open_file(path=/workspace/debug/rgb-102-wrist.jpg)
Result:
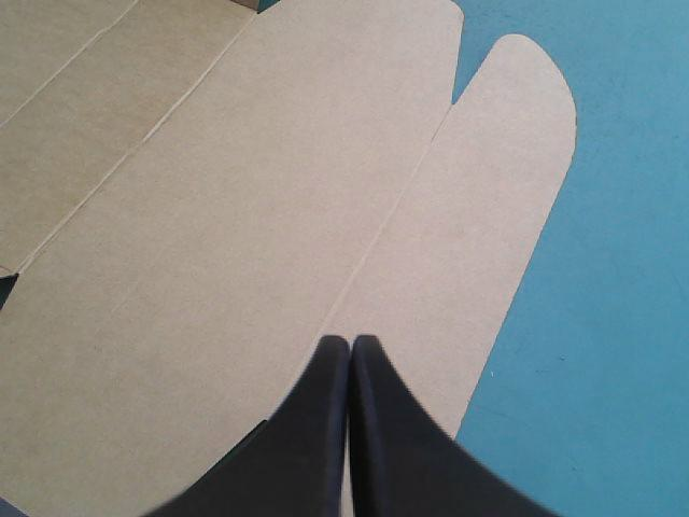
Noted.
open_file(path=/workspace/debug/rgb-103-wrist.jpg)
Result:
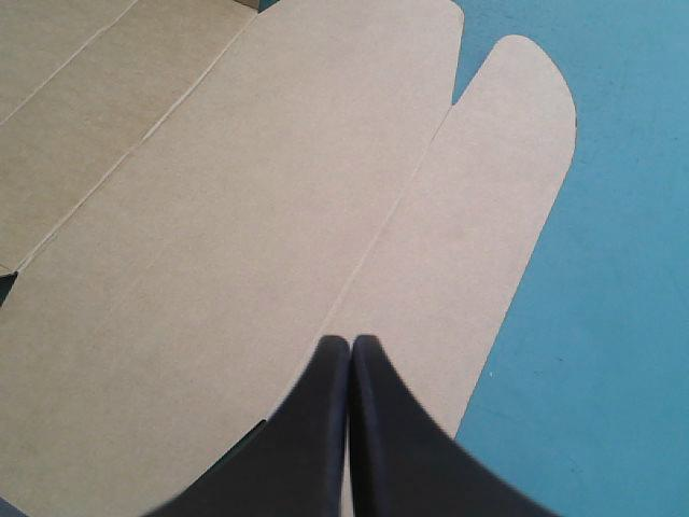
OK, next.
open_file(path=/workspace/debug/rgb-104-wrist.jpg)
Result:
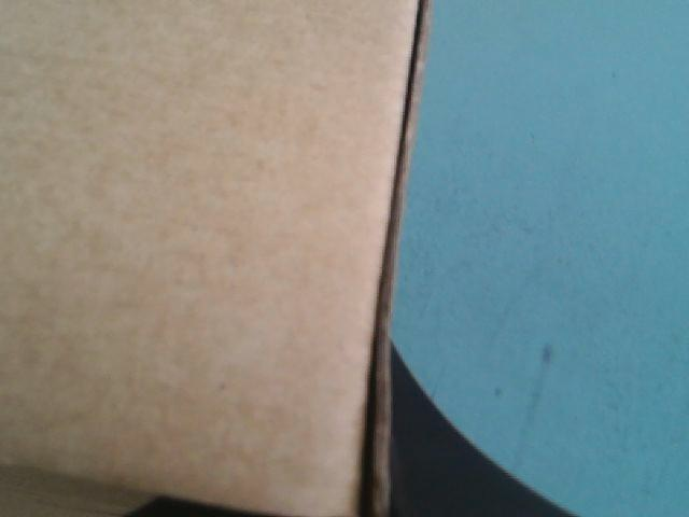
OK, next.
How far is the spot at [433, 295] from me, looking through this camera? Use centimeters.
About 30.4 cm.
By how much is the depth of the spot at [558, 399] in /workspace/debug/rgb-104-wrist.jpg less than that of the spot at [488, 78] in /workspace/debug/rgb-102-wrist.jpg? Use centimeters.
14.9 cm.
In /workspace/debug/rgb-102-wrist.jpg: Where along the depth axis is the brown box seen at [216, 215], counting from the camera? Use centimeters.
About 37.1 cm.
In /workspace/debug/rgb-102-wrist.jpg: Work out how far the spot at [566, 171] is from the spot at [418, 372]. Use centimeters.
About 19.7 cm.
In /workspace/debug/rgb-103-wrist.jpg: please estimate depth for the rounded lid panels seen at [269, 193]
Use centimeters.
About 38.1 cm.
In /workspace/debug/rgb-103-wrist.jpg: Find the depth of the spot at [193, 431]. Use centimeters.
About 30.9 cm.
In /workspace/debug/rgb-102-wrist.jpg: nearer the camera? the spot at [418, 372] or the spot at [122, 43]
The spot at [418, 372].
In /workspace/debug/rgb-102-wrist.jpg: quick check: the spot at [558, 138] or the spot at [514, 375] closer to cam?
The spot at [514, 375].
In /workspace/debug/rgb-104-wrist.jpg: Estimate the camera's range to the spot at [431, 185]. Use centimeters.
About 32.8 cm.
